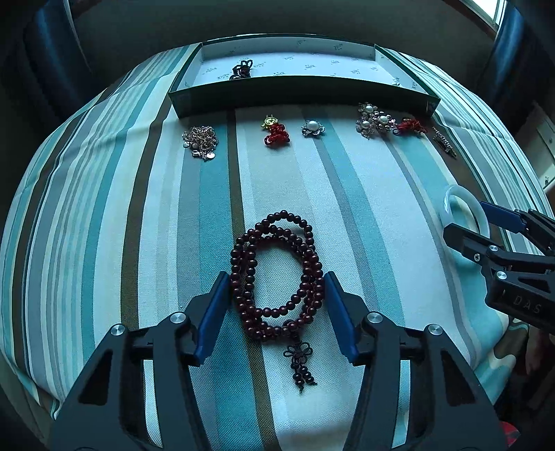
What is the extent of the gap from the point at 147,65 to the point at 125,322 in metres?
0.572

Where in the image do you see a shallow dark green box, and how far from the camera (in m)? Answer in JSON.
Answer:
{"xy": [302, 95], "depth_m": 0.192}

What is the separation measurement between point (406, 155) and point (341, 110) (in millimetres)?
84

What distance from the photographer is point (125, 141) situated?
0.185m

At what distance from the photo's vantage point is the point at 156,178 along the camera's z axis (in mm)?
160

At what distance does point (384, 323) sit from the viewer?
70 millimetres

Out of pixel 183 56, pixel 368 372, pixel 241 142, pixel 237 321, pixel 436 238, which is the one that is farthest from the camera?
pixel 183 56

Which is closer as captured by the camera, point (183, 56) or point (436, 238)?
point (436, 238)

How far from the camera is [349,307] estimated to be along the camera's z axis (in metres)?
0.084

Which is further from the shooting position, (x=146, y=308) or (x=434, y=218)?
(x=434, y=218)

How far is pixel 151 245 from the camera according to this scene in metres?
0.134

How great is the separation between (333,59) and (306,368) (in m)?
0.412

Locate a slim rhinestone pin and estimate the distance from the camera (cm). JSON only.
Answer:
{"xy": [444, 141], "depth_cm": 18.0}

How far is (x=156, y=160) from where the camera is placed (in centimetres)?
16.9

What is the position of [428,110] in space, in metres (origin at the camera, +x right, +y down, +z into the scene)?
(0.202, -0.153, 0.201)

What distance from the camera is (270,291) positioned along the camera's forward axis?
12.2cm

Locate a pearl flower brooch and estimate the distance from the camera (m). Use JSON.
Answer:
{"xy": [313, 127], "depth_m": 0.177}

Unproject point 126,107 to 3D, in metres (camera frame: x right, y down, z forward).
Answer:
(-0.226, -0.175, 0.223)

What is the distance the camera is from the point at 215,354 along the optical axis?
104 mm

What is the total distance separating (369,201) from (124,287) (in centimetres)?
19.3
